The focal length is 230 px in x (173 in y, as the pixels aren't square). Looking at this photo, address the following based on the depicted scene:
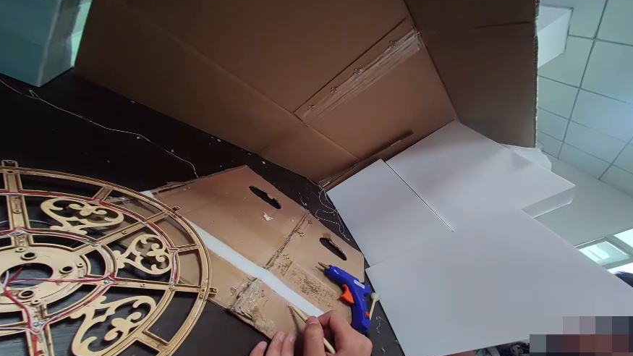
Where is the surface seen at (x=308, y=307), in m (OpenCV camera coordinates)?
(-0.012, 0.243, 0.294)

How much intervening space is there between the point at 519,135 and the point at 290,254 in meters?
0.59

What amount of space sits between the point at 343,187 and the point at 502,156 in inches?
16.25

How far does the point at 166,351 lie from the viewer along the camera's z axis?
16.7 centimetres

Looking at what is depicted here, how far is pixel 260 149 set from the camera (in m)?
0.63

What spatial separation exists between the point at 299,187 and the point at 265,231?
292 mm

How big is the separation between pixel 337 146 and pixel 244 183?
11.62 inches

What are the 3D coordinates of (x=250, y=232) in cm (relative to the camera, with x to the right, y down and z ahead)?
(-10.6, 11.6, 35.4)

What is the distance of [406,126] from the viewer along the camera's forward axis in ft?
2.11

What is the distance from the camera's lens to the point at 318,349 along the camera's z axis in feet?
0.69

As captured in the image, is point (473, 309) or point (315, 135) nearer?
point (473, 309)

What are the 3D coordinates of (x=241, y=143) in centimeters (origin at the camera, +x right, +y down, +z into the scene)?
(-18.8, -11.1, 60.8)

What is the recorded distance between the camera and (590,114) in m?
2.13

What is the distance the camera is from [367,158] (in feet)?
2.28

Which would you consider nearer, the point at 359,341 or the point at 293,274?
the point at 359,341

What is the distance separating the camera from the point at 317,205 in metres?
0.63

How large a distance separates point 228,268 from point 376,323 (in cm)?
31.6

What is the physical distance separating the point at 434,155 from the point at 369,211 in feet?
0.85

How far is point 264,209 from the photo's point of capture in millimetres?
431

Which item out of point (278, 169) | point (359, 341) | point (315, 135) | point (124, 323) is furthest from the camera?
point (278, 169)

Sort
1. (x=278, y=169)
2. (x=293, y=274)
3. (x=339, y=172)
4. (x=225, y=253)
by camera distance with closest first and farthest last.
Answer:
(x=225, y=253) → (x=293, y=274) → (x=278, y=169) → (x=339, y=172)

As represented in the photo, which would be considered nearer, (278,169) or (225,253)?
(225,253)

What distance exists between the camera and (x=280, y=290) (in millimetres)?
290
